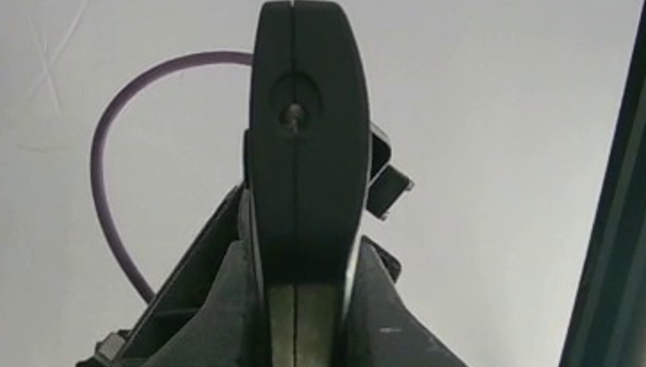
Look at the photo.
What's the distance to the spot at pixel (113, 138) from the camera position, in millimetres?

About 767 millimetres.

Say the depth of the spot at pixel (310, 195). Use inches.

Somewhere near 3.8 inches.

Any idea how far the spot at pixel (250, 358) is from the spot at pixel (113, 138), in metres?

It's about 0.711 metres.

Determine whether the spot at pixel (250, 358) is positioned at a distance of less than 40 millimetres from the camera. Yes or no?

No

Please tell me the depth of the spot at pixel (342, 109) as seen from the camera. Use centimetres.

Roughly 9.5 centimetres from the viewpoint.

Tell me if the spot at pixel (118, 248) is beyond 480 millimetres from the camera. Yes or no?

Yes

